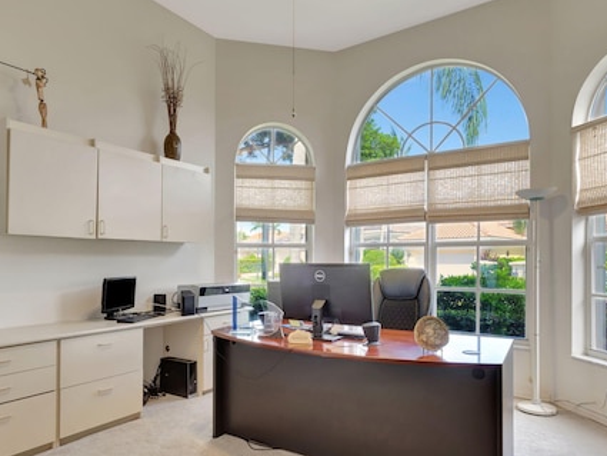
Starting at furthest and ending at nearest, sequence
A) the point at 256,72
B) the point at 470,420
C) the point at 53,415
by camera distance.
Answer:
the point at 256,72
the point at 53,415
the point at 470,420

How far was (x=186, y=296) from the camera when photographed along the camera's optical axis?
3862 mm

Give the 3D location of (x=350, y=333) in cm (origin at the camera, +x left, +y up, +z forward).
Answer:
(-31, -70, 276)

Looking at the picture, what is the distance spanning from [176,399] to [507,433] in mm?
2774

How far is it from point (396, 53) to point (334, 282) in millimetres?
3231

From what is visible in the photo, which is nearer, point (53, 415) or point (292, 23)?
point (53, 415)

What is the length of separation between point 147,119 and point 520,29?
3587 millimetres

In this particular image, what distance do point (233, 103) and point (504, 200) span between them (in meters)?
3.04

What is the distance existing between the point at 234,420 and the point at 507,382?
1.82 meters

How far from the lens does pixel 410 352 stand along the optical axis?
7.65 feet

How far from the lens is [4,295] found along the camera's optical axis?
9.82ft

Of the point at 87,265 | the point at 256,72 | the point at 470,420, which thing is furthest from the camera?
the point at 256,72

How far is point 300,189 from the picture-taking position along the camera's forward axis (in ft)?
16.6

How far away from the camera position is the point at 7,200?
9.11ft

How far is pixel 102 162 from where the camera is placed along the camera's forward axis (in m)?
3.36

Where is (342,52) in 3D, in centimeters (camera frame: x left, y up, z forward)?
(-45, 206, 522)

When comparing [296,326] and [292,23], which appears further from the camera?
[292,23]

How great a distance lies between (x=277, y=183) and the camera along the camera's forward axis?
4.98 meters

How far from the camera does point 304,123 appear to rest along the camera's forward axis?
16.8 feet

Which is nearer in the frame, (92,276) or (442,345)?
(442,345)

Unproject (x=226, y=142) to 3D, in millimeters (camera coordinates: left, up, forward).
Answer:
(871, 953, 4893)

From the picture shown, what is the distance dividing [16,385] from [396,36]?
4.72 metres

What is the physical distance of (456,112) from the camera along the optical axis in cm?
451
